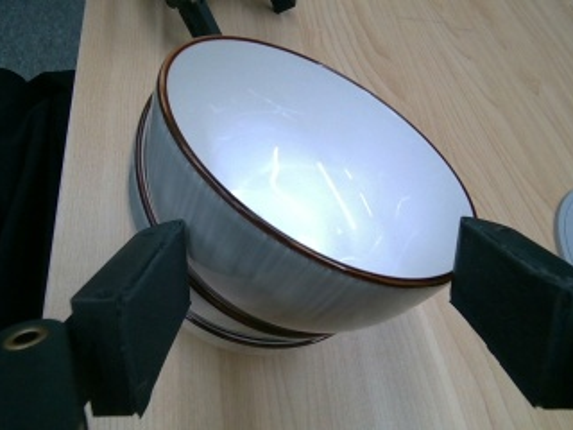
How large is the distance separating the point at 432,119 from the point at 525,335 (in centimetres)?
28.9

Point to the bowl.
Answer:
[305, 180]

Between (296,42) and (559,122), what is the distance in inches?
10.54

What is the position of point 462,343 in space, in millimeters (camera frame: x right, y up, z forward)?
(107, -78, 234)

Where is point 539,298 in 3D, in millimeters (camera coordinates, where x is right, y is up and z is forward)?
(46, -15, 70)

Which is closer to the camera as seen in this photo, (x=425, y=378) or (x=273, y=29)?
(x=425, y=378)

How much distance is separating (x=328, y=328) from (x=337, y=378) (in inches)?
3.62

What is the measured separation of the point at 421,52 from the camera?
1.240 feet

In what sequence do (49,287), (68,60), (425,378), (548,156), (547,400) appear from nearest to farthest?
(547,400)
(49,287)
(425,378)
(548,156)
(68,60)

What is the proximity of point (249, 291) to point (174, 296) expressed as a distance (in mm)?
36

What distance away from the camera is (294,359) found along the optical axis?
8.10 inches

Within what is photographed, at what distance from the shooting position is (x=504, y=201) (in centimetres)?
30.2

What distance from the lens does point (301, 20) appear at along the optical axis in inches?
14.11

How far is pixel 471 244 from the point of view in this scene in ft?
0.298

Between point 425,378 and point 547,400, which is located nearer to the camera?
point 547,400

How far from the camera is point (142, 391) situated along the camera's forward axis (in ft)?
0.232

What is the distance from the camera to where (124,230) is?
0.218 m

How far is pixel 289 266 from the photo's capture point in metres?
0.092
